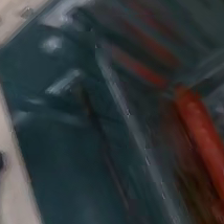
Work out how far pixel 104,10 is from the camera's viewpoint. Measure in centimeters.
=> 23.6 cm
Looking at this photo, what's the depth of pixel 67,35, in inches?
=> 9.5 in
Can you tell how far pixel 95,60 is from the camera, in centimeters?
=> 27.0 cm
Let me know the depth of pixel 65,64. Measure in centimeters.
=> 26.1 cm
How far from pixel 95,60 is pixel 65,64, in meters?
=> 0.021 m
